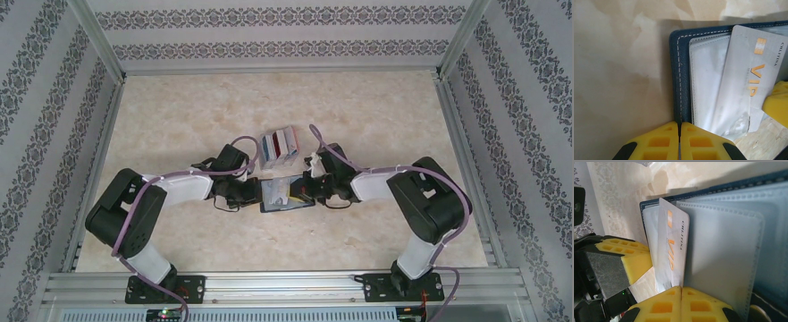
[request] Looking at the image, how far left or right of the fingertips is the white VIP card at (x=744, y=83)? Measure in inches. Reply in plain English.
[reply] From here, 2.0 inches right.
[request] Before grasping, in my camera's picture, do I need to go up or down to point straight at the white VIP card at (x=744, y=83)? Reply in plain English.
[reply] Nudge it up.
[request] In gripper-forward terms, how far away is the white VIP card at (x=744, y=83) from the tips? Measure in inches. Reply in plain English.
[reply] About 0.8 inches, forward only.
